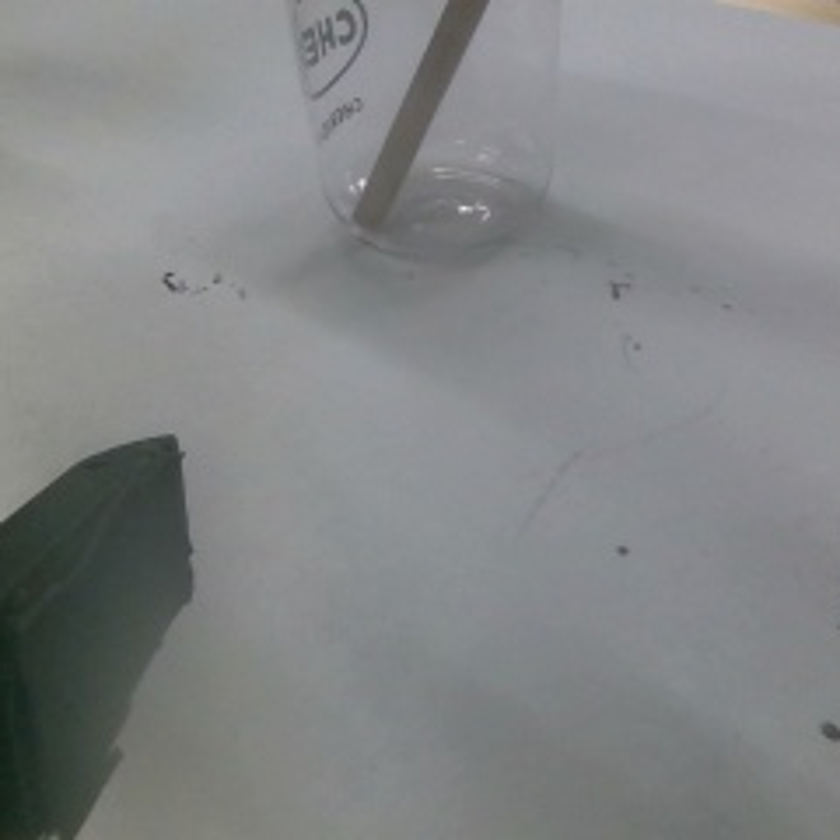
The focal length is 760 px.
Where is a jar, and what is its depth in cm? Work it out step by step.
Position in the image: (442, 117)
Edge pixels: (313, 129), (551, 129)
Apparent size = 551 - 313 = 238 px
Actual size: about 7.0 cm
Depth = focal length * actual size / apparent size = 760 * 7.0 / 238 = 22.4 cm
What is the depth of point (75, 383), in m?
0.20
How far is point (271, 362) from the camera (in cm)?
20.4
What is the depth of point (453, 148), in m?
0.21
